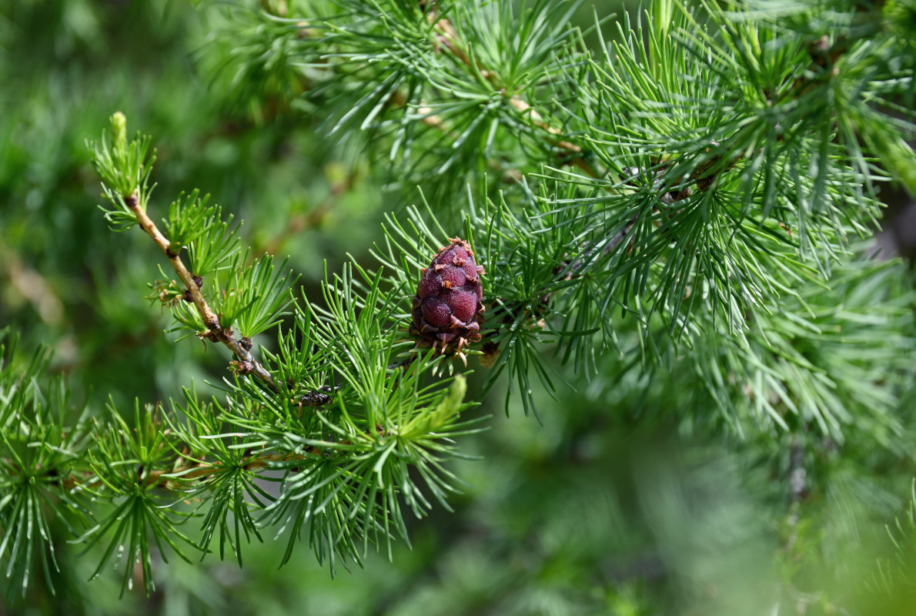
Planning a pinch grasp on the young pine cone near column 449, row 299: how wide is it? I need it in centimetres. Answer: 1.4 cm
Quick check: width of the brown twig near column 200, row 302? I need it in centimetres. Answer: 0.3 cm
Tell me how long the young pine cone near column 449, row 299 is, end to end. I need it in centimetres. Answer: 2.5 cm
